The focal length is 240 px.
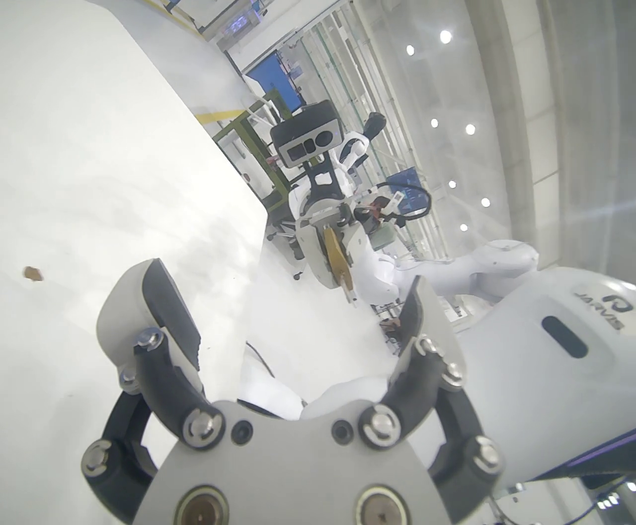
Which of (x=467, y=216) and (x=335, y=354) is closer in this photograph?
(x=335, y=354)

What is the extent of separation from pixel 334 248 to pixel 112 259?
22.7 centimetres

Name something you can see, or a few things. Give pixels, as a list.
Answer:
- pale stub (33, 273)

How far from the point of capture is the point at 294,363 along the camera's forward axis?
5.561 ft

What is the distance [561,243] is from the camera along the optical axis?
405.8 centimetres

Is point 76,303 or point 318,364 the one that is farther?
point 318,364

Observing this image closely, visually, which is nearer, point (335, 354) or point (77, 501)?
point (77, 501)

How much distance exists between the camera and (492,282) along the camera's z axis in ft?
1.655

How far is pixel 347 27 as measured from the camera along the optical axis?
12.995 feet

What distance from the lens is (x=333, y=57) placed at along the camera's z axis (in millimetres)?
4296

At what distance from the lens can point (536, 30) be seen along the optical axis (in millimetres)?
2460

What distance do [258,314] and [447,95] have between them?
476.2cm

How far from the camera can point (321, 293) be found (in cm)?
305.8

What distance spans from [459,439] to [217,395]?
273mm

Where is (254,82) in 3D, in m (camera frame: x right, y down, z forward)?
(-0.426, -1.678, 2.114)

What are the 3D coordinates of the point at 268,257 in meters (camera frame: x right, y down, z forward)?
(-0.290, -0.066, 2.112)

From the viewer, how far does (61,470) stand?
5.16 inches

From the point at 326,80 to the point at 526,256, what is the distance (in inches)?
215.48
